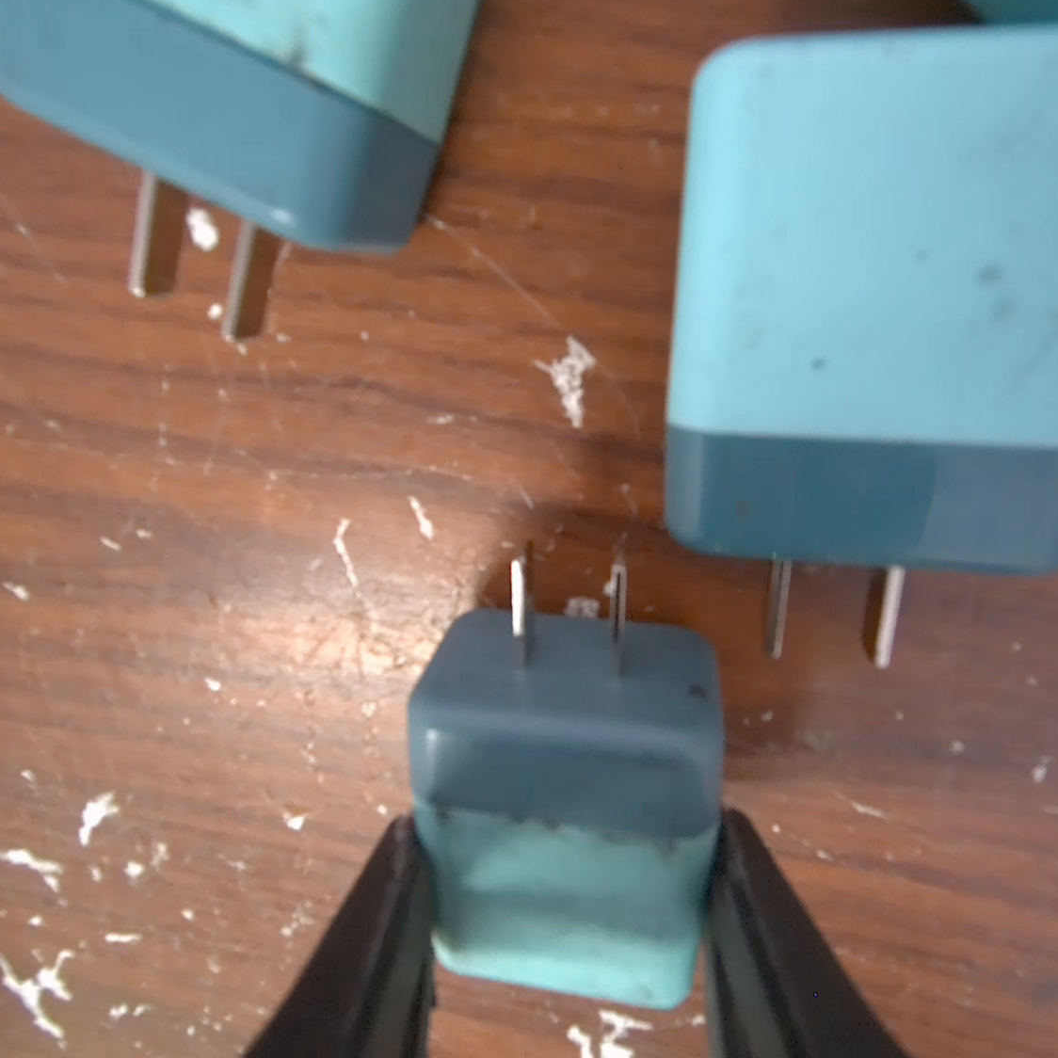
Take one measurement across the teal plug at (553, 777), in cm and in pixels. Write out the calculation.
Real span: about 3.8 cm
Opposite edges: (410, 763), (719, 795)
Span in pixels = sqrt((719 - 410)^2 + (795 - 763)^2) = 311 px
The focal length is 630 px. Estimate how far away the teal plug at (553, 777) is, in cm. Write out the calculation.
Distance from the camera = focal length * real span / span in pixels = 630 * 3.8 / 311 = 7.7 cm
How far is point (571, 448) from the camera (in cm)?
9.4
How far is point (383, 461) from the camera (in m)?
0.100
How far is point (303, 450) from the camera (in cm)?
10.2
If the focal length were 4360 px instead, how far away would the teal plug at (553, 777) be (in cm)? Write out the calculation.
Distance from the camera = focal length * real span / span in pixels = 4360 * 3.8 / 311 = 53.3 cm
